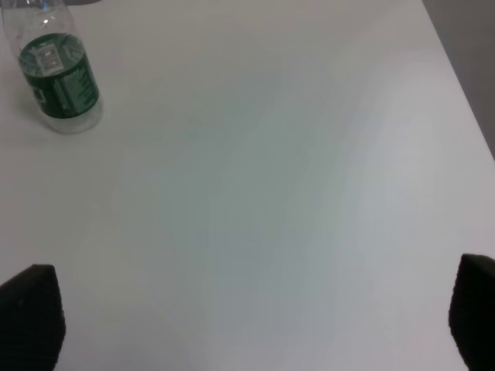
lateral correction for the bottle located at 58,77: left
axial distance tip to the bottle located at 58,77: 29.2cm
